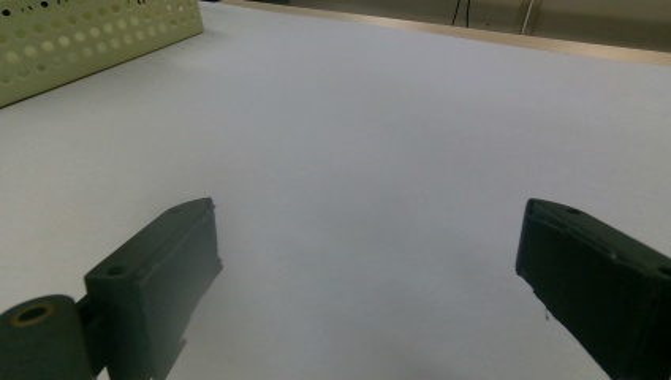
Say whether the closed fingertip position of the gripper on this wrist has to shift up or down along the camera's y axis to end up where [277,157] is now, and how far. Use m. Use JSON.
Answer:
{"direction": "up", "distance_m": 0.029}

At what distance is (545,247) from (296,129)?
205 millimetres

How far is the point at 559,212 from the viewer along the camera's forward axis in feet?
0.28

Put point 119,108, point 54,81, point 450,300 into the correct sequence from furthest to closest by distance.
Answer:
point 54,81 → point 119,108 → point 450,300

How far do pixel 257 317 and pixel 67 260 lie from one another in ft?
0.37

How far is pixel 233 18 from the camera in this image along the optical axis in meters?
0.49

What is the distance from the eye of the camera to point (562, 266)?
0.08 meters

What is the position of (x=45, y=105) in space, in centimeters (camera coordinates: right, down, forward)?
(-26.9, -7.8, 31.6)

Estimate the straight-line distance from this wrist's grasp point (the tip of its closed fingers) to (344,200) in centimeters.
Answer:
9.2

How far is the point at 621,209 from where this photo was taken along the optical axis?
0.613 ft

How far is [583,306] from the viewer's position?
2.97 inches

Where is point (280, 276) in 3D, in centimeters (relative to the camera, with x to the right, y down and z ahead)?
(-2.6, 4.2, 16.8)

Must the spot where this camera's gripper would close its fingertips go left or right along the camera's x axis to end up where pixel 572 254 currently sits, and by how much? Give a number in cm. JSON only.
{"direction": "right", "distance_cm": 4.5}

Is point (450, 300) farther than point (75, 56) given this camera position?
No

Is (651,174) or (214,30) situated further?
(214,30)

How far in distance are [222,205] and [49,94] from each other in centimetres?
26.5

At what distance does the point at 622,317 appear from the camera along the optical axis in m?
0.07

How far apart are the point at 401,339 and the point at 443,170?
11.5 cm

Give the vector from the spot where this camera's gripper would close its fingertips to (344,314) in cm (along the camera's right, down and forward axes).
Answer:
(-0.5, 4.8, 3.9)

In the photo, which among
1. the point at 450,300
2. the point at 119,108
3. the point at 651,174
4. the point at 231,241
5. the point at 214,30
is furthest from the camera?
the point at 214,30

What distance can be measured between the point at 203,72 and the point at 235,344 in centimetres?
29.6

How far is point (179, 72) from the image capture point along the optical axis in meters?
0.36

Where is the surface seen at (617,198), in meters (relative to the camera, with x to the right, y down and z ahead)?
(0.160, 0.005, 0.193)

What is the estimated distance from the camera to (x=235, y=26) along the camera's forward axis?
0.46 m

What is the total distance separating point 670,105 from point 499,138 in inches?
5.66

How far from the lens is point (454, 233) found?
7.12 inches

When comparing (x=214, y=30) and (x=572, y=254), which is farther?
(x=214, y=30)
